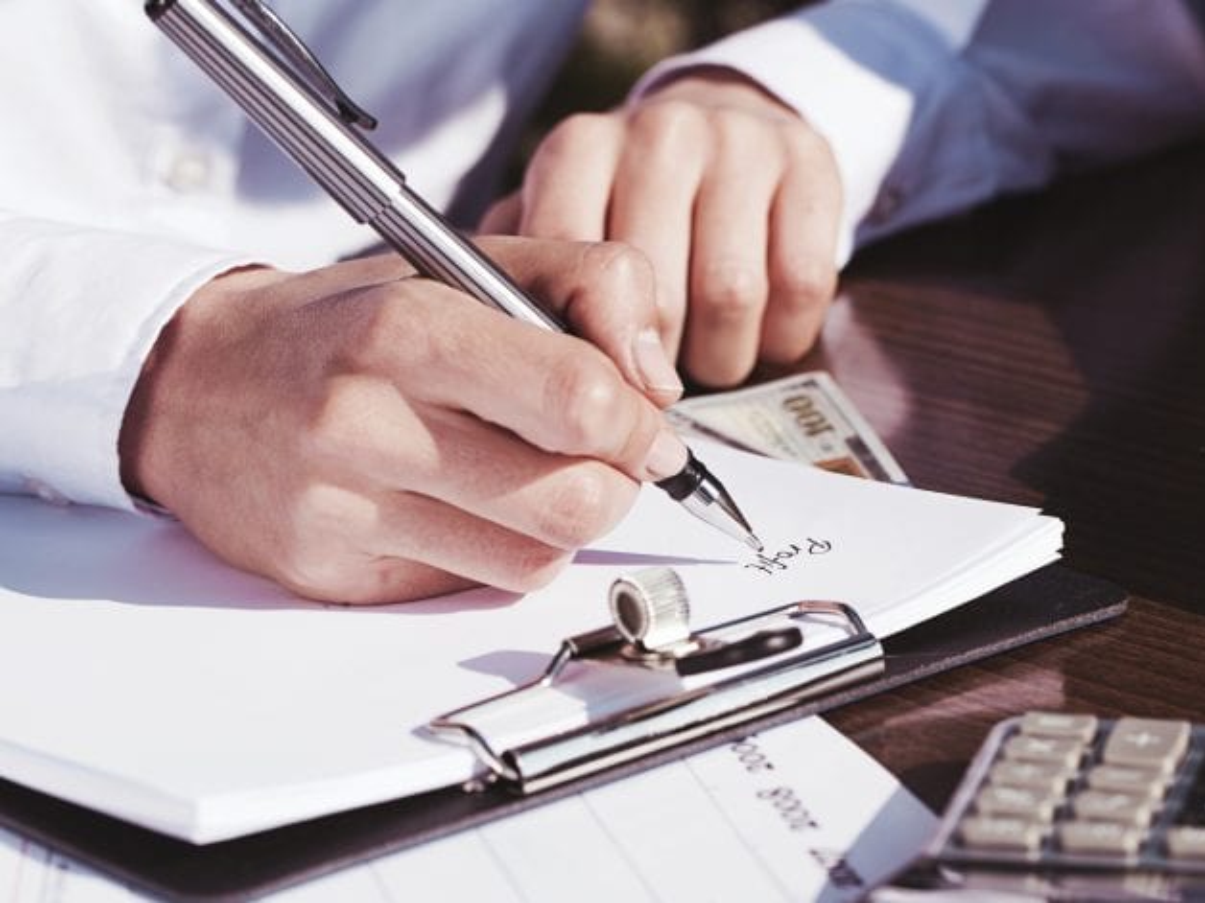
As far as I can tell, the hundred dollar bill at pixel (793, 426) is 709 mm from the camera.
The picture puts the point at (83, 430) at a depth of 629 mm.
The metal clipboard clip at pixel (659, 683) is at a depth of 554 mm.
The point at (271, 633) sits 586 mm from the camera.
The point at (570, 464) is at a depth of 580 mm.
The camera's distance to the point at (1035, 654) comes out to 590 mm.
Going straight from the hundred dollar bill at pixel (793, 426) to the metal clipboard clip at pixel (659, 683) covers 164 mm.
